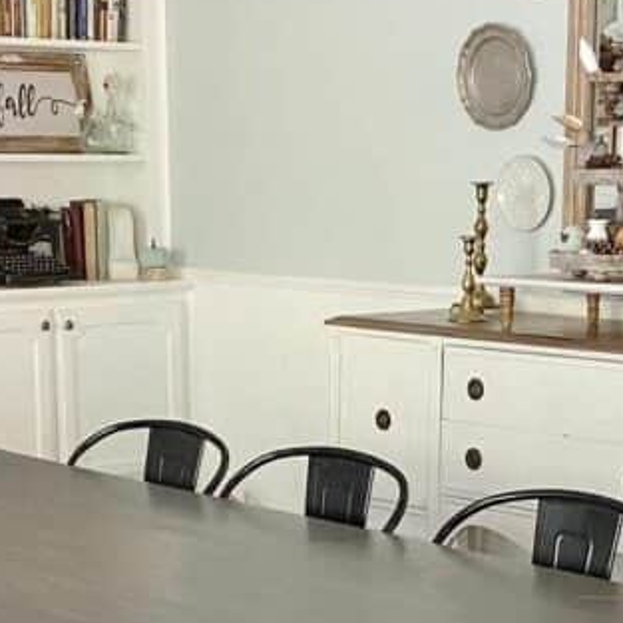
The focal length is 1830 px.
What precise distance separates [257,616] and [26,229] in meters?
3.49

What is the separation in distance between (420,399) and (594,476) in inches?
21.9

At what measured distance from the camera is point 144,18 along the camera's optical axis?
6.15m

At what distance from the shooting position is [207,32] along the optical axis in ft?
19.7

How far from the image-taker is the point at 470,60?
511cm

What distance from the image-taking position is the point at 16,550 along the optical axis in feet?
9.87

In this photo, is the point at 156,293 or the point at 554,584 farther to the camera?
the point at 156,293

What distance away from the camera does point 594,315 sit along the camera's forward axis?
4.37 m

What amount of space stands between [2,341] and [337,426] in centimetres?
138

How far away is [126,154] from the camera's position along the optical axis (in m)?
6.18

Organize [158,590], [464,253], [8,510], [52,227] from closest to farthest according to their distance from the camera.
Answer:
[158,590] → [8,510] → [464,253] → [52,227]

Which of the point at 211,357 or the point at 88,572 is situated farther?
the point at 211,357

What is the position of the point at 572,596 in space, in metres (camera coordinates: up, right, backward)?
(-0.43, 0.39, -2.72)

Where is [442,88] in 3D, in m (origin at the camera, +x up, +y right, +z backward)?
(0.63, 0.37, -5.22)

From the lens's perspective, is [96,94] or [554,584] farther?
[96,94]

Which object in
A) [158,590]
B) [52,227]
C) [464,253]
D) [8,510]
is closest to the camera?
[158,590]

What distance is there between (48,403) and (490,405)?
6.23 ft

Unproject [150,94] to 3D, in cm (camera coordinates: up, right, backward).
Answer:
(72, -54, -618)

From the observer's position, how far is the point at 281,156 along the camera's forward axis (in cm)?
577

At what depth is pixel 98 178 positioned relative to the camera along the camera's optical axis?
6.29 m

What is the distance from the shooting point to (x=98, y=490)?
3569mm

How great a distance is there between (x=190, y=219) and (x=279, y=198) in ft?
1.59

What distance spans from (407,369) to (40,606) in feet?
6.75
